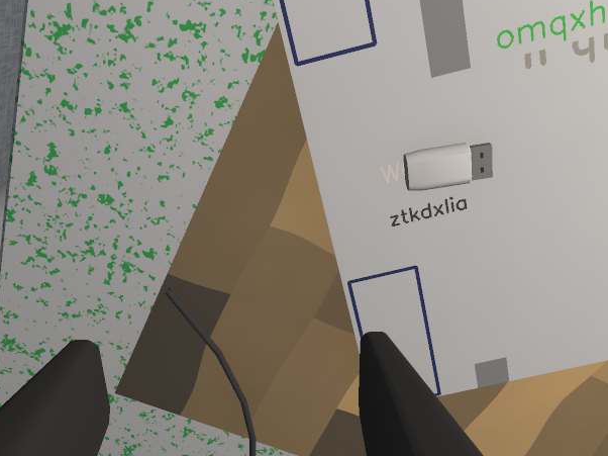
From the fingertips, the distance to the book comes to 171 mm.
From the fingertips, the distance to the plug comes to 158 mm.
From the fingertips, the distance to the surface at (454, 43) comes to 169 mm.
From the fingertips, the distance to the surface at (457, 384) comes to 214 mm.
